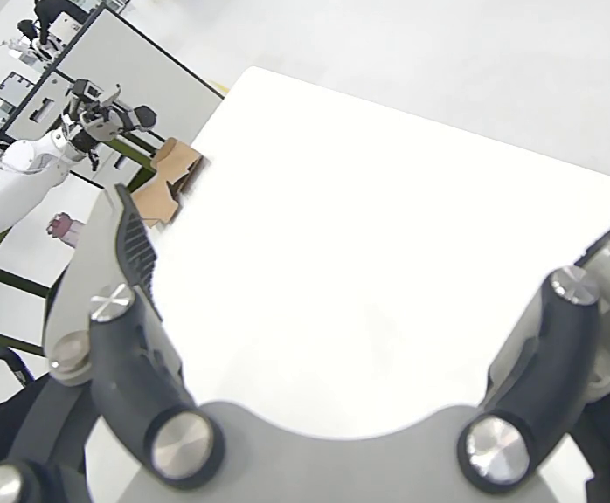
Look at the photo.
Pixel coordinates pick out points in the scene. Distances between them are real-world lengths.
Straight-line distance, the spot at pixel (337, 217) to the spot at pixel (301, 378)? 6.1 inches.
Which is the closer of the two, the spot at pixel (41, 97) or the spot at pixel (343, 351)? The spot at pixel (343, 351).
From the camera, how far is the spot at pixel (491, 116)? 42.7 inches.
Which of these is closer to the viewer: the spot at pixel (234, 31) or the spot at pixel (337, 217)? The spot at pixel (337, 217).
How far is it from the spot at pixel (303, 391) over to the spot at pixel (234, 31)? 121.8 inches.
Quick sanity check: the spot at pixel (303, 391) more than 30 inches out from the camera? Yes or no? No.
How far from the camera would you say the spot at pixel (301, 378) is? 15.6 inches.
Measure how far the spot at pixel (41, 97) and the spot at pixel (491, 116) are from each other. 59.8 inches.
